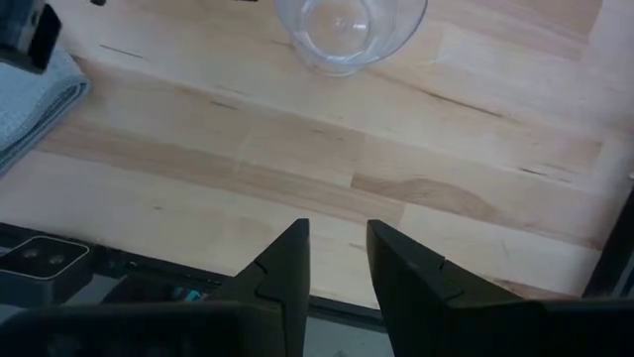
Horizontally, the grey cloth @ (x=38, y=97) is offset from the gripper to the left.
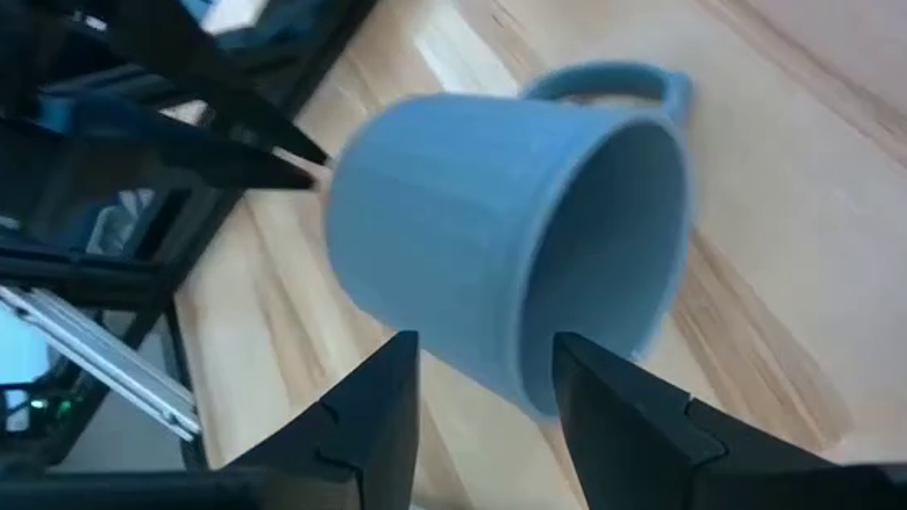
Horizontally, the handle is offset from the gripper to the right.
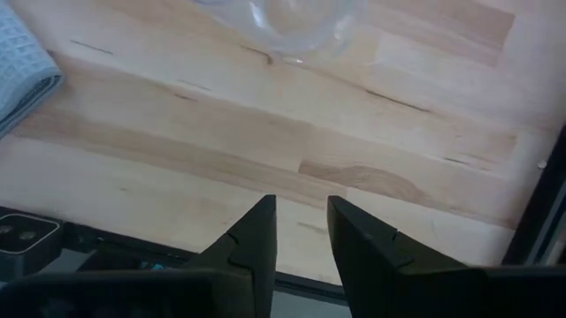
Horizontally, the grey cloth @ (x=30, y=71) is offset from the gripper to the left.
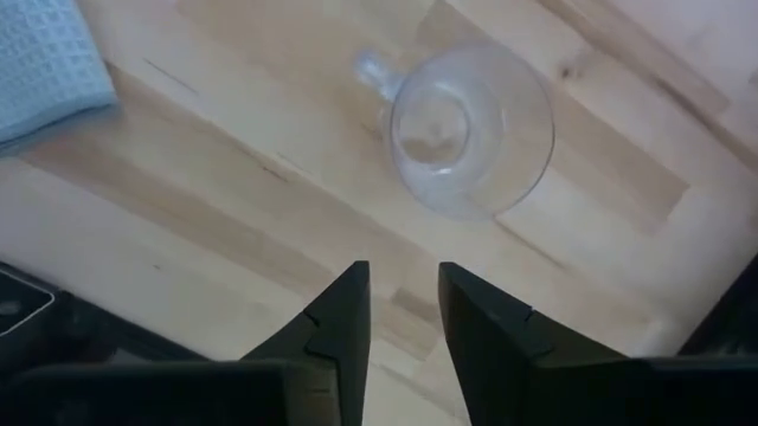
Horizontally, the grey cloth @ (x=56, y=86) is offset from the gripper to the left.
